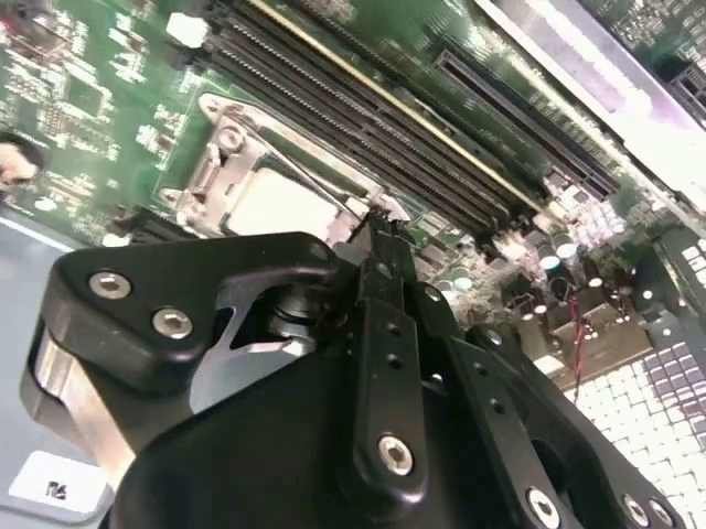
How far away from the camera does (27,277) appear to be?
212mm

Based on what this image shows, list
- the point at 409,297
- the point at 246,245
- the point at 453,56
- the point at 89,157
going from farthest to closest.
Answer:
the point at 89,157 → the point at 453,56 → the point at 409,297 → the point at 246,245

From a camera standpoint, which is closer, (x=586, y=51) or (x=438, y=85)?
(x=586, y=51)

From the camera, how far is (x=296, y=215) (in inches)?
7.74

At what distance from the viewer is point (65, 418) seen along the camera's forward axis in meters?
0.076

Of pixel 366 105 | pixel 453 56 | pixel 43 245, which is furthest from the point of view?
pixel 43 245

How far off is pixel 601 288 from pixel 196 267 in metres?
0.194

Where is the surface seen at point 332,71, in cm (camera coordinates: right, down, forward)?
(-0.6, -6.8, 15.4)

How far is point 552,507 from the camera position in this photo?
2.49 inches

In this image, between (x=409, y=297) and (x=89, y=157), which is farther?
(x=89, y=157)

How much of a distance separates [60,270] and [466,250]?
175 mm

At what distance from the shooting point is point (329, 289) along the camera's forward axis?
111mm

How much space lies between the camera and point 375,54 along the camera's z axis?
0.498 ft

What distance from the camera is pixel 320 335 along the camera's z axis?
11.0 cm

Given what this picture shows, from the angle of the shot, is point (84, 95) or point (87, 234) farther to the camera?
point (87, 234)

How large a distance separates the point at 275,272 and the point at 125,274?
0.031 m

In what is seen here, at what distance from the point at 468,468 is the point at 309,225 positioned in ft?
0.470

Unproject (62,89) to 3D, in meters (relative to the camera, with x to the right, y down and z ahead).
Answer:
(-0.116, -0.070, 0.174)

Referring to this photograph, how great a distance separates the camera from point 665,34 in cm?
13.8

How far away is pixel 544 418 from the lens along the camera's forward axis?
3.74 inches

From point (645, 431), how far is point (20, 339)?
0.906ft

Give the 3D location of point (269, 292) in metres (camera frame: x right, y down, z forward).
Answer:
(-0.020, 0.007, 0.107)

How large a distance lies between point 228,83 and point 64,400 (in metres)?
0.130
